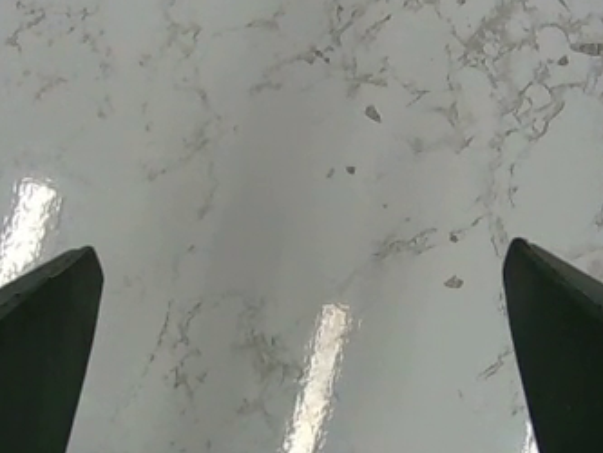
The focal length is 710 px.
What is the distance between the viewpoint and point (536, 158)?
0.412 m

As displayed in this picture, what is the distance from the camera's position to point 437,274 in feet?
1.301

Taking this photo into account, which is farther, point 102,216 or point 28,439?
point 102,216

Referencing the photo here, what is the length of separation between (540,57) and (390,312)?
0.577 ft

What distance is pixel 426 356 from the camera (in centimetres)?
39.5

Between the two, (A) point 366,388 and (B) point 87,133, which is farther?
(A) point 366,388

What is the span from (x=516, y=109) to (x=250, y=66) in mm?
158

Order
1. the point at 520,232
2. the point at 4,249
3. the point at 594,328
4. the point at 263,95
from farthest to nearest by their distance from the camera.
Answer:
1. the point at 520,232
2. the point at 263,95
3. the point at 4,249
4. the point at 594,328

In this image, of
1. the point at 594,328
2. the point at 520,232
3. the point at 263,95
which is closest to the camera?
the point at 594,328

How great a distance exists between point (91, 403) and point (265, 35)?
206 millimetres

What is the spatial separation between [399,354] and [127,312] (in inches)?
5.75

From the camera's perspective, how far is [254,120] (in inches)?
14.60

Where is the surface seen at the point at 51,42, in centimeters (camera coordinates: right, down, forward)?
(-12.4, -9.1, 34.6)

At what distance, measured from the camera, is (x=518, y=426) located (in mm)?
409

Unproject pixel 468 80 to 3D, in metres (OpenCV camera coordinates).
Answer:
(0.095, -0.084, 0.401)

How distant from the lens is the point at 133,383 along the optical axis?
0.356m

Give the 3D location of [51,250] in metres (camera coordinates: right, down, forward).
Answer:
(-0.121, 0.012, 0.346)

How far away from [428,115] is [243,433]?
19.7 centimetres

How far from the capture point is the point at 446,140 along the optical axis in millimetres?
398

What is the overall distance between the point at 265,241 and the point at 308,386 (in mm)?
79

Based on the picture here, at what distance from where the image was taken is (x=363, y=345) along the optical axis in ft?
1.265

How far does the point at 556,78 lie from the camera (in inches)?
16.37

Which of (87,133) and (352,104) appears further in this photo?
(352,104)
